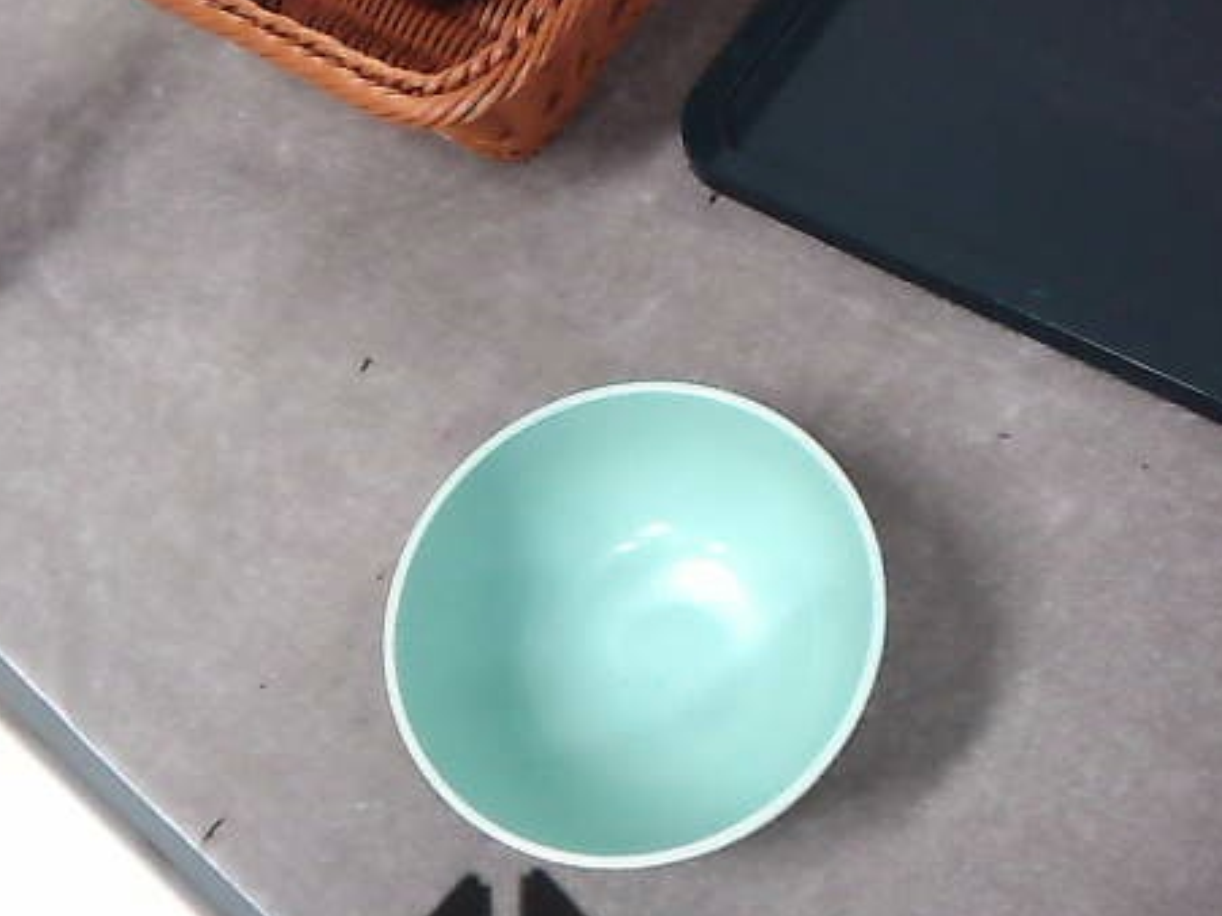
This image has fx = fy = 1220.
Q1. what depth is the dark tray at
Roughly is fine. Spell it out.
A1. Thirty-four centimetres.

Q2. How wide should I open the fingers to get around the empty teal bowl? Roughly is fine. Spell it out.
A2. Twelve centimetres.

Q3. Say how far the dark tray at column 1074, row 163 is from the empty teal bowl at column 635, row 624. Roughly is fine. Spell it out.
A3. Seventeen centimetres.

